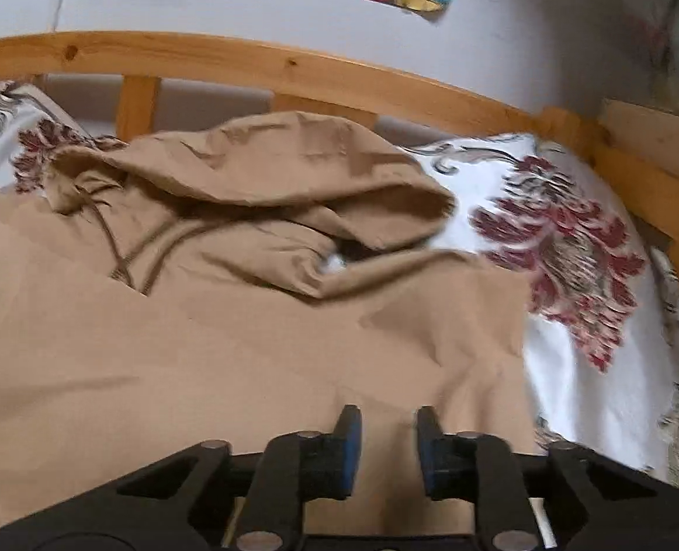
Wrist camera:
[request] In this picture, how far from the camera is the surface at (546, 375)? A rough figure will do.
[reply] 228 mm.
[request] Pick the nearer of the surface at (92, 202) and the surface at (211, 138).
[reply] The surface at (92, 202).
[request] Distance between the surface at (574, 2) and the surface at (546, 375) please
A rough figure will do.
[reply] 523 mm.
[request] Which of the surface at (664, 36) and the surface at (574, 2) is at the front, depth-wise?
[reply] The surface at (664, 36).
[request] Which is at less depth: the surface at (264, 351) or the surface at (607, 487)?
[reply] The surface at (607, 487).
